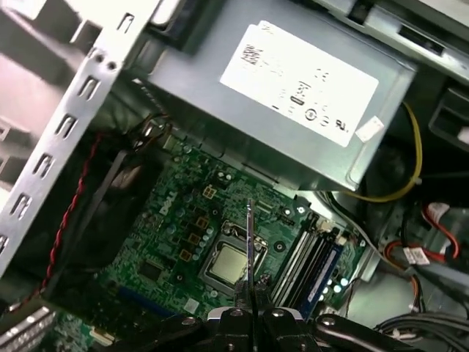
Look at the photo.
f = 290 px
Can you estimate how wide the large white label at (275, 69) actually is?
approx. 4.2 centimetres
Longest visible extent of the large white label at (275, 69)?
approx. 7.8 centimetres
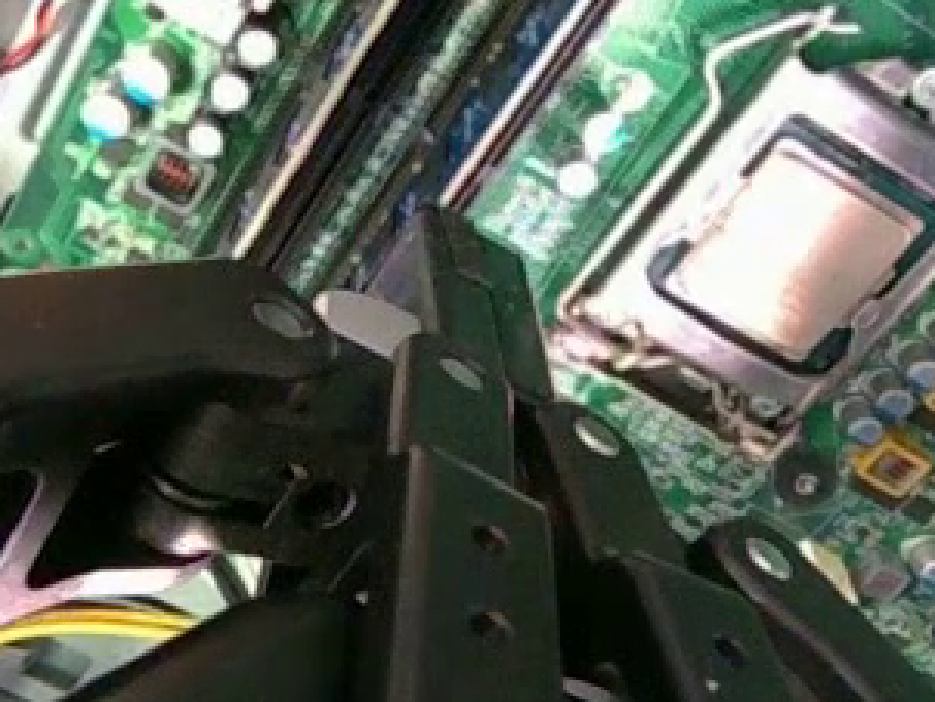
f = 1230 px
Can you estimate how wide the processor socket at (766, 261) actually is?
approx. 6.5 centimetres
